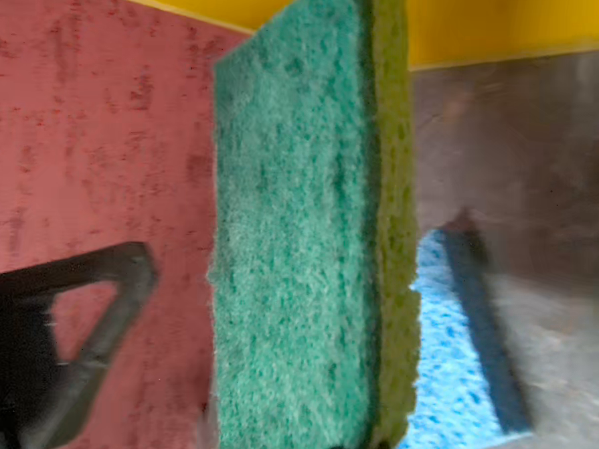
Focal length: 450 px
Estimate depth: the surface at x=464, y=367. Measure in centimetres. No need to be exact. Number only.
16
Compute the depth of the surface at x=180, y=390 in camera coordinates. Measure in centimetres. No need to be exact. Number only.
65
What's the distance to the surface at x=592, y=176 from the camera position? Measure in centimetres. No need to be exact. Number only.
13
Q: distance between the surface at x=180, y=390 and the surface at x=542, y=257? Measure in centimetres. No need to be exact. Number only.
59
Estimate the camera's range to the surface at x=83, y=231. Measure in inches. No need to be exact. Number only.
22
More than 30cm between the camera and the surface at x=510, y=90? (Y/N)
N.
